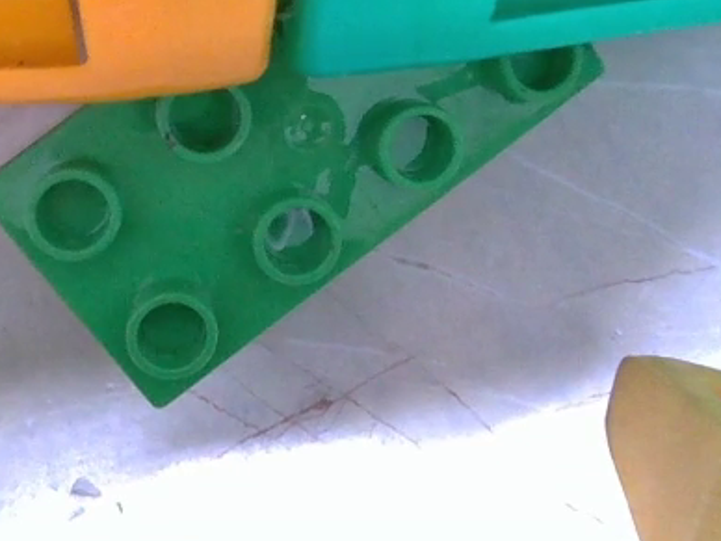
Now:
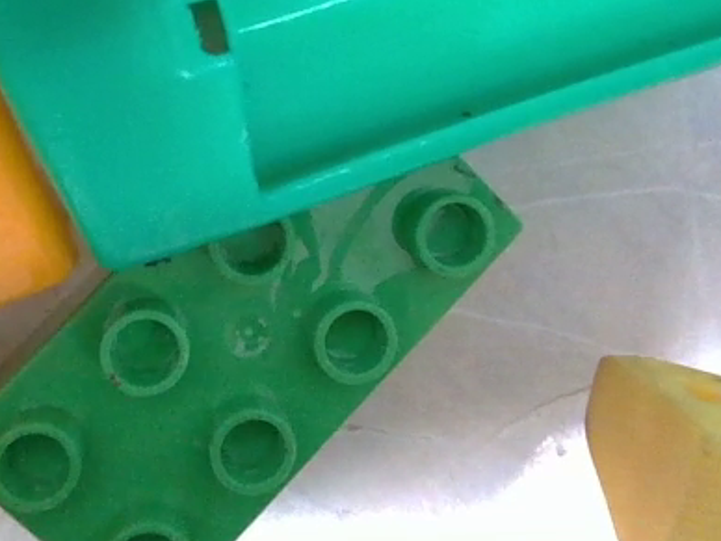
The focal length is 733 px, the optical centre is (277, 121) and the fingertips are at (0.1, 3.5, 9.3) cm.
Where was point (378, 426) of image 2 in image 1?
[444, 269]
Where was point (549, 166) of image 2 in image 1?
[669, 51]
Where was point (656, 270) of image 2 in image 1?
out of view
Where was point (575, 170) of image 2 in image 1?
[692, 59]
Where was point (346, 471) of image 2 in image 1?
[406, 305]
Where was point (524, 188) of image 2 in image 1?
[641, 68]
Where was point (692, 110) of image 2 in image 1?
out of view
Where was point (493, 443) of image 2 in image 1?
[553, 311]
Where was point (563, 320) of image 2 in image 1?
[648, 208]
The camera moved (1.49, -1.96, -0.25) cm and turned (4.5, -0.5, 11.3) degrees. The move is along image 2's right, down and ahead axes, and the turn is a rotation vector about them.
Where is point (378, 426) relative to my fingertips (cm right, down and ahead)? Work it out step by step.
In image 1: (444, 269)
Lens distortion: small
Corrected for the turn = (444, 269) rotated by (-4.5, 0.5, -11.3) degrees = (486, 293)
Shift in y = 293 - 426 = -133 px
Pixels from centre = 293 - 121 = 172 px
Depth = (focal length * move down - pixels from centre * move ahead) / shift = (733 * (-1.96) - 172 * (-0.25)) / (-133) = (-1436.68 - (-43)) / (-133) = -1393.68 / (-133) = 10.5 cm
Right of the camera = (x - centre x) * depth / focal length = (378 - 277) * 10.5 / 733 = 1.4 cm
Down from the camera = (y - centre y) * depth / focal length = (426 - 121) * 10.5 / 733 = 4.4 cm
From the fingertips = (right, down, depth) - fingertips = (1.4, 4.4, 10.5) - (0.1, 3.5, 9.3) = (1.3, 0.9, 1.2) cm
Between the fingers? maybe
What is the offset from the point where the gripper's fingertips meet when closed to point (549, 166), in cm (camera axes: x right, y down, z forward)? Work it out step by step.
In image 1: (669, 51)
Lens distortion: small
Corrected for the turn = (669, 51) rotated by (-4.5, 0.5, -11.3) degrees = (658, 33)
Shift in y = 33 - 166 = -133 px
Pixels from centre = 33 - 121 = -88 px
Depth = (focal length * move down - pixels from centre * move ahead) / shift = (733 * (-1.96) - (-88) * (-0.25)) / (-133) = (-1436.68 - 22) / (-133) = -1458.68 / (-133) = 11.0 cm
Right of the camera = (x - centre x) * depth / focal length = (549 - 277) * 11.0 / 733 = 4.1 cm
Down from the camera = (y - centre y) * depth / focal length = (166 - 121) * 11.0 / 733 = 0.7 cm
From the fingertips = (right, down, depth) - fingertips = (4.1, 0.7, 11.0) - (0.1, 3.5, 9.3) = (4.0, -2.8, 1.7) cm
Between the fingers? no
